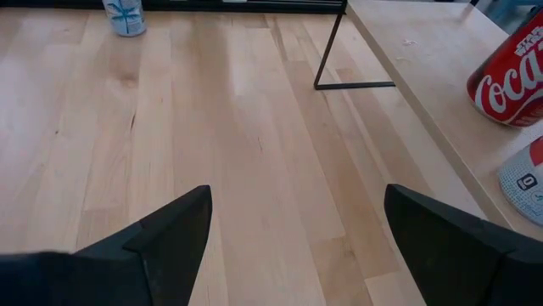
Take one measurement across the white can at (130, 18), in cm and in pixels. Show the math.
Physical span ≈ 5.3 cm
Edges: (109, 18), (143, 18)
Apparent span = 143 - 109 = 34 px
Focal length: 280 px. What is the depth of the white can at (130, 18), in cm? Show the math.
Depth = focal length · physical span / apparent span = 280 · 5.3 / 34 = 43.6 cm
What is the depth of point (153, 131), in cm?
36.2
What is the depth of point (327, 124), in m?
0.412
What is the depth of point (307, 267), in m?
0.286
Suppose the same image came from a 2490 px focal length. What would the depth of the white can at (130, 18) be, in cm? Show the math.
Depth = focal length · physical span / apparent span = 2490 · 5.3 / 34 = 388.1 cm
